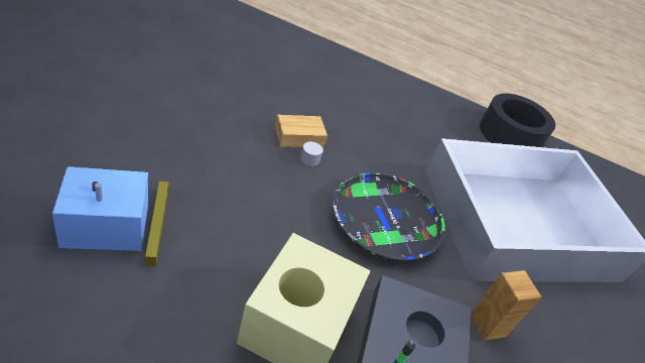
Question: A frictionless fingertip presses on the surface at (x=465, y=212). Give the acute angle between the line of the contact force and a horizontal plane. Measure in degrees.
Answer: approximately 0°

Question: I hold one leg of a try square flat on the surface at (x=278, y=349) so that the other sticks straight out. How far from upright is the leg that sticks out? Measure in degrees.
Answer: approximately 90°

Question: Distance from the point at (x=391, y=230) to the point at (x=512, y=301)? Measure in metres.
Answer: approximately 0.175 meters

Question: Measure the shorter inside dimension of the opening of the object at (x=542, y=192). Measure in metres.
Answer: approximately 0.176 meters

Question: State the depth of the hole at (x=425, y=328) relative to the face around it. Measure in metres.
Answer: approximately 0.016 meters

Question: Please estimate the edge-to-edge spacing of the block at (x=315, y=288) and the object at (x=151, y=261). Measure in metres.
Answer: approximately 0.114 meters

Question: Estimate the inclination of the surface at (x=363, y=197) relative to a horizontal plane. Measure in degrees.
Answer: approximately 0°

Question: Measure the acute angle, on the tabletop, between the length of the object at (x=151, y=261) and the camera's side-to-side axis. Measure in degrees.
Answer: approximately 84°

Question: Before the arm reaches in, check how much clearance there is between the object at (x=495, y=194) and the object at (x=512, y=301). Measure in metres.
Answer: approximately 0.041 meters

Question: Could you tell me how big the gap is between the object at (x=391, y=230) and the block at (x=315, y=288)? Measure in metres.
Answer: approximately 0.070 meters

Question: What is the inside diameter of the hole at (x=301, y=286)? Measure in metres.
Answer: approximately 0.043 meters

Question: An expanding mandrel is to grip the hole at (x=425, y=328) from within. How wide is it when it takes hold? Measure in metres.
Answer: approximately 0.041 meters

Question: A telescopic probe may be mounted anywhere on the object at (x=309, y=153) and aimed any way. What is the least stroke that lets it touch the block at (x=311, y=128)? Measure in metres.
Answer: approximately 0.010 meters

